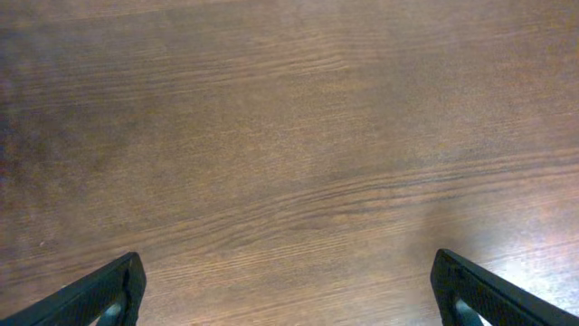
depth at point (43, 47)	0.32m
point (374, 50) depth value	0.35m
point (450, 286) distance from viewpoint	0.09m
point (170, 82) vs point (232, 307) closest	point (232, 307)
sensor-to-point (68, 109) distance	0.30m
